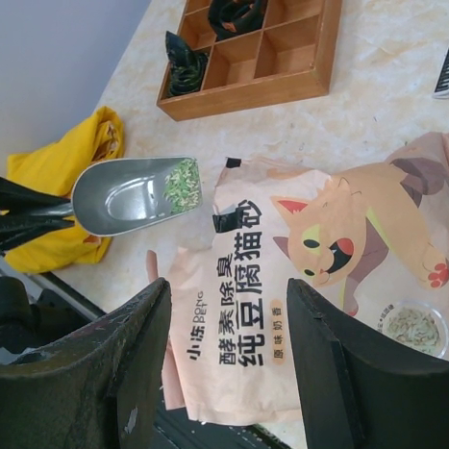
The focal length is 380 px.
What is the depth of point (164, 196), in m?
0.398
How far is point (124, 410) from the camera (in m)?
0.083
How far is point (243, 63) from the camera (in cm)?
57.1
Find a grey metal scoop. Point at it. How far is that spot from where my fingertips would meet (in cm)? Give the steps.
Where the fingertips would meet: pixel (230, 285), depth ≈ 14.9 cm
Grey metal scoop: pixel (119, 197), depth ≈ 41.8 cm
Forward = object depth − fingertip depth = 41.8 − 14.9 = 26.9 cm
Right of the fingertips ≈ -13.0 cm
Down from the fingertips ≈ -6.0 cm
Distance = √(forward² + right² + down²) = √(26.9² + (-13.0)² + (-6.0)²) = 30.5 cm
